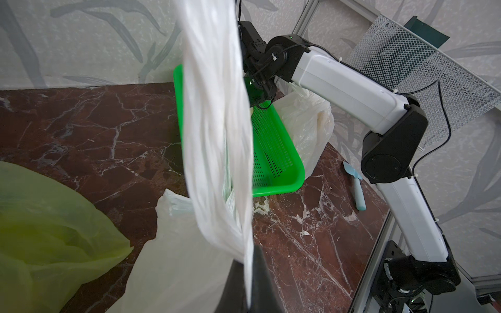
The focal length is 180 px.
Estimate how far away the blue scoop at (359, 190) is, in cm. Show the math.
Actual span ≈ 15.7 cm
Opposite edges: (351, 165), (365, 210)
Apparent span = sqrt((365 - 351)^2 + (210 - 165)^2) = 47 px
Distance from the camera = focal length * actual span / apparent span = 180 * 15.7 / 47 = 60.1 cm
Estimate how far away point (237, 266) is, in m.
0.08
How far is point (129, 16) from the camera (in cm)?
40.4
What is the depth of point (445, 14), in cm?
48.2
